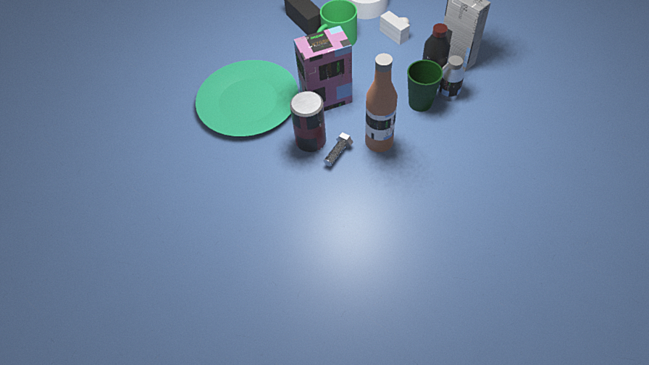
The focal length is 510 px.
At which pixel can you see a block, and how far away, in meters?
(394, 27), 1.216 meters

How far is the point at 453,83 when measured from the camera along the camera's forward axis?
1.084 meters

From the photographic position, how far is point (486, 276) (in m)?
0.898

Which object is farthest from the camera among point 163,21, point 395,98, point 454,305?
point 163,21

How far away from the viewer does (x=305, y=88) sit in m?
1.078

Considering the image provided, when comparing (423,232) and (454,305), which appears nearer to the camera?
(454,305)

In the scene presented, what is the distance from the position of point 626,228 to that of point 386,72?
53.1 centimetres

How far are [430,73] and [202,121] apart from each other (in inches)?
20.02

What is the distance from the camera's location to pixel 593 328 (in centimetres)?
83.8

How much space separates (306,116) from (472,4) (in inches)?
16.80

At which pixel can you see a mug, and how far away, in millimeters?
[340, 14], 1256 millimeters

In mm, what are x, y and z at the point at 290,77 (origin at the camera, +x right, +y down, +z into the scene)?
(-78, -245, 1176)

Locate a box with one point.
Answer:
[326,66]

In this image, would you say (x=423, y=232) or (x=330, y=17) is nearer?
(x=423, y=232)

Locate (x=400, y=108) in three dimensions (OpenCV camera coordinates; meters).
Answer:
(0.169, -0.166, 1.127)

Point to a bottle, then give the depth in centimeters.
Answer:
(381, 106), 94.6 centimeters

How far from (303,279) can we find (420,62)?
52.1 cm

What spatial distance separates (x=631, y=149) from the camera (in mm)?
1032

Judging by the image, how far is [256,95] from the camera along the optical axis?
3.824 feet

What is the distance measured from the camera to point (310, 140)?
1.035 m

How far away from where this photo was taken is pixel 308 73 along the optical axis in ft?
3.357
